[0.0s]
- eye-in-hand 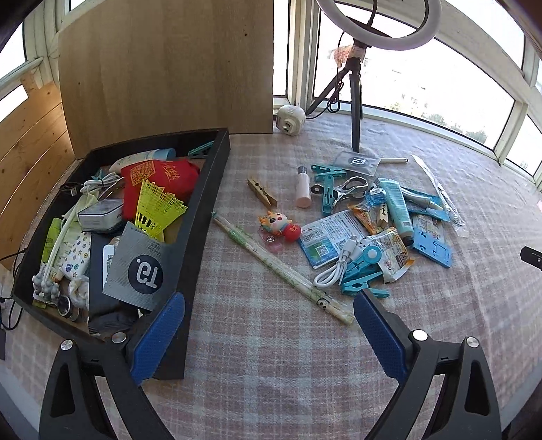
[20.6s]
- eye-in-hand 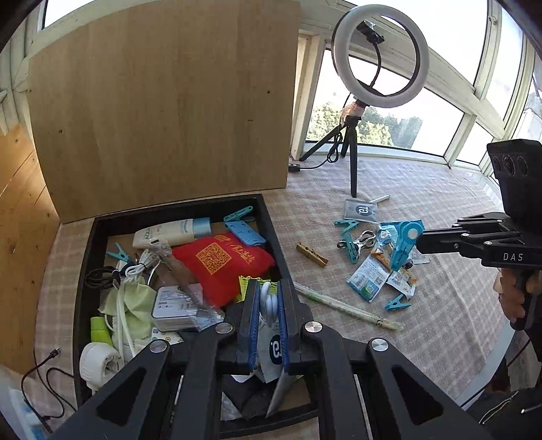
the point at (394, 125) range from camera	62.0cm
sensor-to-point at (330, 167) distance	56.0cm
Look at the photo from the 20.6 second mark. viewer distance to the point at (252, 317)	8.7cm
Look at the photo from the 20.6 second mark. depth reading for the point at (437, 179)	66.4cm
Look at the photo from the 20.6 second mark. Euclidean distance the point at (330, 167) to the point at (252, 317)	53.7cm
